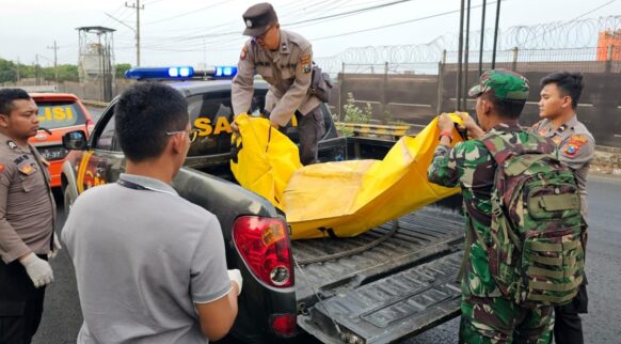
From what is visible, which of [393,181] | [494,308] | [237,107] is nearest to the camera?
[494,308]

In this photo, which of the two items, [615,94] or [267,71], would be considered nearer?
[267,71]

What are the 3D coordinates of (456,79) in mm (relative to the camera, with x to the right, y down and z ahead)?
(4256, -2694, 14081)

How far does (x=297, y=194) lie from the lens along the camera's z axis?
122 inches

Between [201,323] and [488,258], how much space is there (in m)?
1.29

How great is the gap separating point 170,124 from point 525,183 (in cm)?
136

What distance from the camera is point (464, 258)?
2.31m

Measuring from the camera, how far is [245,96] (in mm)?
3545

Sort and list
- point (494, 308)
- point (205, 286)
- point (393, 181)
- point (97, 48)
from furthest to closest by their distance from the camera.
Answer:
point (97, 48), point (393, 181), point (494, 308), point (205, 286)

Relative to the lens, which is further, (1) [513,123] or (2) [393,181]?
(2) [393,181]

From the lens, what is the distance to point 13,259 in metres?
2.44

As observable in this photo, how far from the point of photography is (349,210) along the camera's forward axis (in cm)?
285

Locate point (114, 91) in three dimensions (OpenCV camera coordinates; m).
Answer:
(-13.39, -5.51, 33.47)

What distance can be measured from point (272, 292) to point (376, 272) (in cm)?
71

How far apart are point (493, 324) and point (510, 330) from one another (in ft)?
0.29

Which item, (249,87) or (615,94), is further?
(615,94)

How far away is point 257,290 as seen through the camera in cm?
205

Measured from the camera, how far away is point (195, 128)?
11.4 ft

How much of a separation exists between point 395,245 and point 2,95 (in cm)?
237

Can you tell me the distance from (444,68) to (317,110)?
37.4 feet

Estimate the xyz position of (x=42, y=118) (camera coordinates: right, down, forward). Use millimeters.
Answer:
(-3812, -765, 6963)

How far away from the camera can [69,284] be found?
4254 millimetres

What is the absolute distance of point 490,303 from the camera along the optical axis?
208cm
